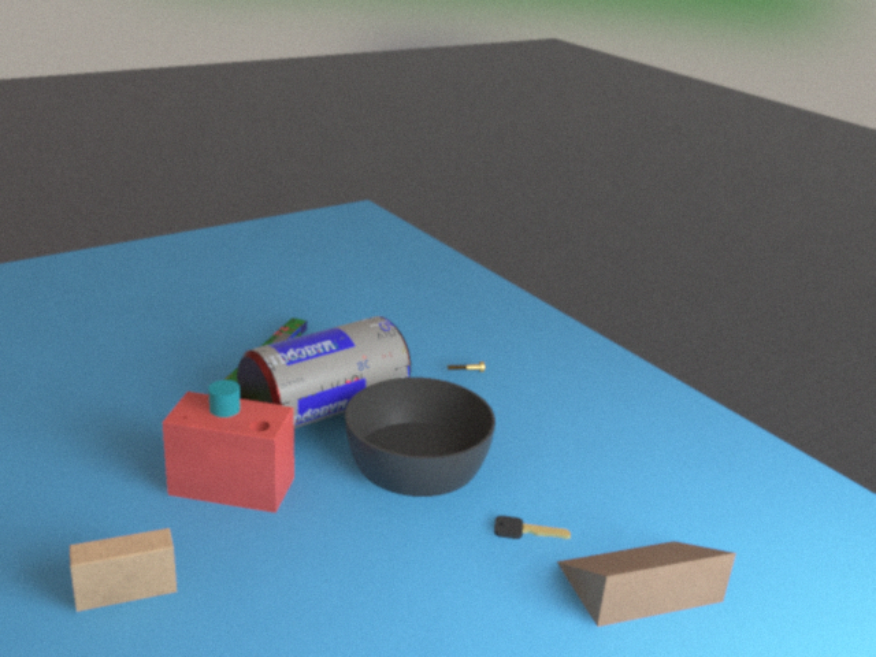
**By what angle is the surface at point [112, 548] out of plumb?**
90 degrees

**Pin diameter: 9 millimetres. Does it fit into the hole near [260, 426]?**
yes

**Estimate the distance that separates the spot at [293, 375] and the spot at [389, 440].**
89 millimetres

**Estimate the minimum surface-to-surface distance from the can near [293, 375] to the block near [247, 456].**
29 millimetres

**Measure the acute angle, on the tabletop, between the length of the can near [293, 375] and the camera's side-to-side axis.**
37 degrees

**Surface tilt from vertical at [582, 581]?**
0 degrees

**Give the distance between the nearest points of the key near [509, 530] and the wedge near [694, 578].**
18 millimetres

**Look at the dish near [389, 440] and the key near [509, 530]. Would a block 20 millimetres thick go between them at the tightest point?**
yes

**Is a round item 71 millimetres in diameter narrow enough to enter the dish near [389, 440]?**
yes

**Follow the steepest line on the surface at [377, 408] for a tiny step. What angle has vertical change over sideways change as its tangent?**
77 degrees

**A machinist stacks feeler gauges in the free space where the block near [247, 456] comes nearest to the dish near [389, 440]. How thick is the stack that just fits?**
38 millimetres

